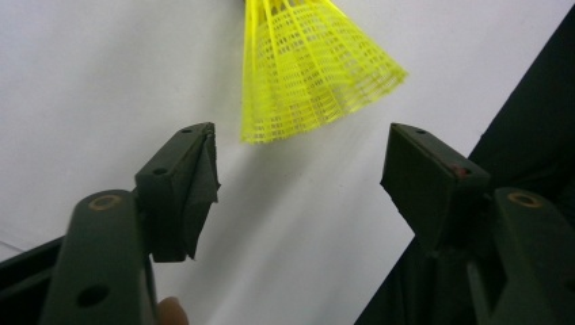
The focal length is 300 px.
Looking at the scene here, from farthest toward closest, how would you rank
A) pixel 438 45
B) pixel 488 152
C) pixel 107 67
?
pixel 488 152 > pixel 438 45 > pixel 107 67

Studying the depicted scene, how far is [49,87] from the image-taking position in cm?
11.8

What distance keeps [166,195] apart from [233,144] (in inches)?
2.62

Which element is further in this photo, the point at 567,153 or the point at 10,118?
the point at 567,153

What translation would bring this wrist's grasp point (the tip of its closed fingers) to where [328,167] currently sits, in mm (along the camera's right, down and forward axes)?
(16, 7, 41)

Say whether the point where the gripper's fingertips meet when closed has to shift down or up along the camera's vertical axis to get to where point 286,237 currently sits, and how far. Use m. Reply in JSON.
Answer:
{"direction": "down", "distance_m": 0.043}

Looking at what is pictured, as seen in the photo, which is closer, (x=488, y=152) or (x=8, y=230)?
(x=8, y=230)

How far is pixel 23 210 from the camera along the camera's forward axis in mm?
123

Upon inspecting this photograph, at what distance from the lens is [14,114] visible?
0.117 m

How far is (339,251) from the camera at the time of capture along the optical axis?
0.517ft

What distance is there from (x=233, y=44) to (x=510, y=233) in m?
0.120

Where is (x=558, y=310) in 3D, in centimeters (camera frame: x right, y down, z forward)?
(4.3, 2.4, 4.7)

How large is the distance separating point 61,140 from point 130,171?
2.9 cm

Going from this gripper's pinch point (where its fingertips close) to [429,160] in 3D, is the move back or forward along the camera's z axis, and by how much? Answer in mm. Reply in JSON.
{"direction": "back", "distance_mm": 24}

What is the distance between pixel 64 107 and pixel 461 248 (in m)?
0.153

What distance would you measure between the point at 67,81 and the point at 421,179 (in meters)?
0.139

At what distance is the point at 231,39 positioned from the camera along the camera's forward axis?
0.425ft

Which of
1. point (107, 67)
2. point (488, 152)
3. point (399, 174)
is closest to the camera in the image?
point (399, 174)

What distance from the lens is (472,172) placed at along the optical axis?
0.247 feet

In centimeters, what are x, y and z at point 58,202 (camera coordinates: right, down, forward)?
(-9.8, 1.7, 12.5)

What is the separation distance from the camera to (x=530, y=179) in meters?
0.235

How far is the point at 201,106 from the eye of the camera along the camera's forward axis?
13.1cm

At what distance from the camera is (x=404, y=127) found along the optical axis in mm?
102

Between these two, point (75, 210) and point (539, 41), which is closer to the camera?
point (75, 210)

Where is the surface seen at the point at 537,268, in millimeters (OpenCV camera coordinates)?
(46, 19, 53)

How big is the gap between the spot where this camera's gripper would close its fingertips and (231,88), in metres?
0.049

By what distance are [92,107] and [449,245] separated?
0.463ft
